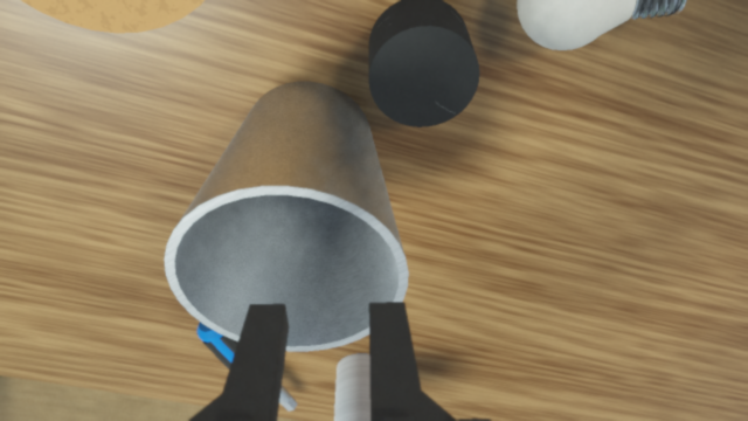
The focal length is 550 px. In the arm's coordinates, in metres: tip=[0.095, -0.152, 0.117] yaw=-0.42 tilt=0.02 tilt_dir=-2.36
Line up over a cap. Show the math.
Cap: at (422, 63)
Spot straight below the gripper: (339, 149)
Gap right in the image ≈ 0.028 m
Gap up in the image ≈ 0.022 m
Image right, in the arm's axes = (cos(yaw), sin(yaw)) = (cos(-0.42), sin(-0.42)) = (0.913, -0.408)
Image up, in the arm's axes = (-sin(yaw), cos(yaw)) = (0.408, 0.913)
Move = gap right × image right + gap up × image up = 0.028 × (0.913, -0.408) + 0.022 × (0.408, 0.913) = (0.035, 0.009) m
New position = tip + move = (0.095, -0.152) + (0.035, 0.009) = (0.130, -0.143) m
Distance to move = √(0.035² + 0.009²) = 0.036 m
Lined up already (within 0.02 m)? 0.036 ≥ 0.02, so no
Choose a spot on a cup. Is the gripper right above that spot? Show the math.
Cup: at (292, 230)
Spot straight below the gripper: (339, 149)
Gap right in the image ≈ -0.023 m
Gap up in the image ≈ -0.053 m
Image right, in the arm's axes = (cos(yaw), sin(yaw)) = (cos(-0.42), sin(-0.42)) = (0.913, -0.408)
Image up, in the arm's axes = (-sin(yaw), cos(yaw)) = (0.408, 0.913)
Move = gap right × image right + gap up × image up = -0.023 × (0.913, -0.408) + (-0.053) × (0.408, 0.913) = (-0.043, -0.039) m
New position = tip + move = (0.095, -0.152) + (-0.043, -0.039) = (0.052, -0.191) m
Distance to move = √((-0.043)² + (-0.039)²) = 0.058 m
Lined up (within 0.02 m)? 0.058 ≥ 0.02, so no
